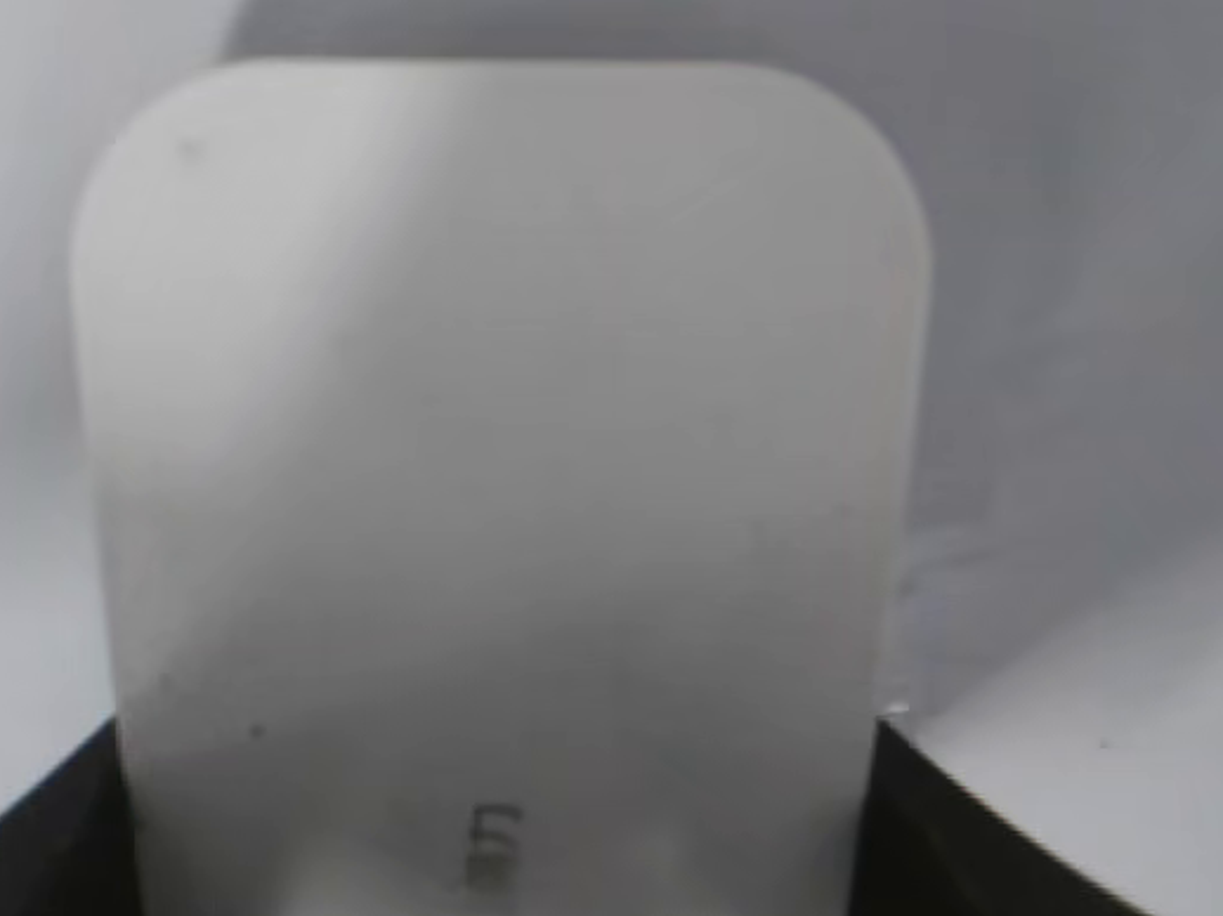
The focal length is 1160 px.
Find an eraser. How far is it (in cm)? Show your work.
Position in the image: (501, 534)
Edges: (107, 592), (891, 592)
Apparent size = 891 - 107 = 784 px
Real size ≈ 6.0 cm
Distance from the camera = focal length · real size / apparent size = 1160 · 6.0 / 784 = 8.9 cm
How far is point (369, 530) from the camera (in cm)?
8.6
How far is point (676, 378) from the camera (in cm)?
8.2
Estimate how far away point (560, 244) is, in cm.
8.0
